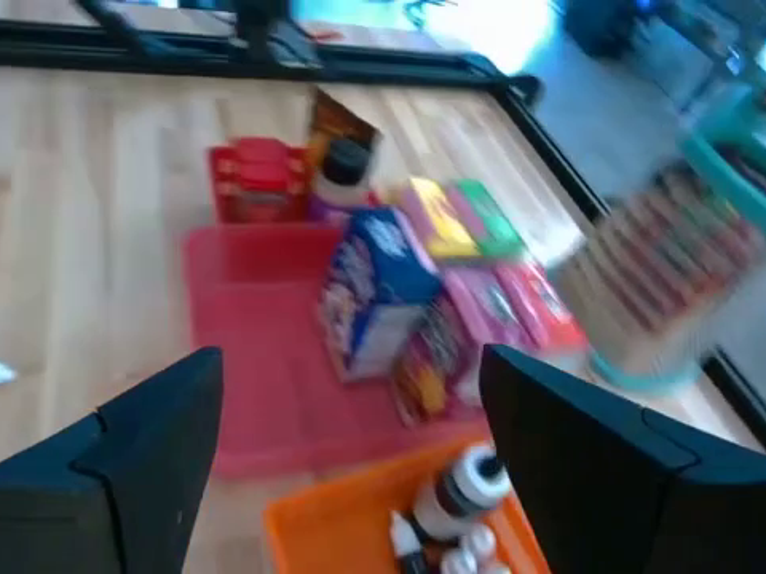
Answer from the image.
To center the orange tray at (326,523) on the gripper's axis, what sideways and vertical motion is required, in cm? No need to be exact.

left by 0 cm / down by 21 cm

How far does the hand need to go straight ahead to be even with the orange tray, in cm? No need to be exact.

~17 cm

